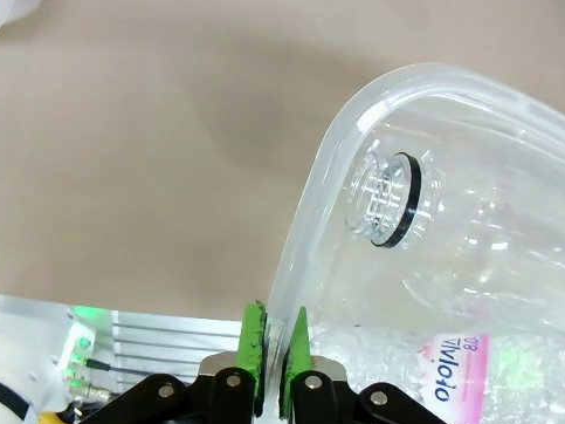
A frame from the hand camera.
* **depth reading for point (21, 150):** 298 millimetres
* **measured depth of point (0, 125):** 287 millimetres
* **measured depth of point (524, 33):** 303 millimetres
